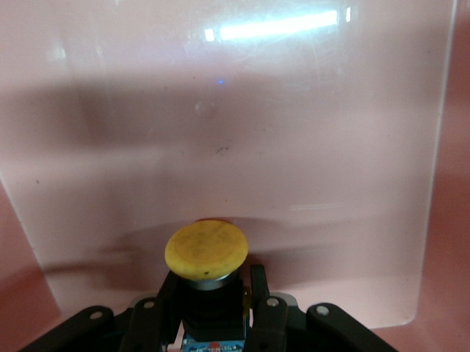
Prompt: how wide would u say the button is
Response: It measures about 3.8 cm.

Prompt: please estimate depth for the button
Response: Roughly 12.7 cm from the viewpoint.

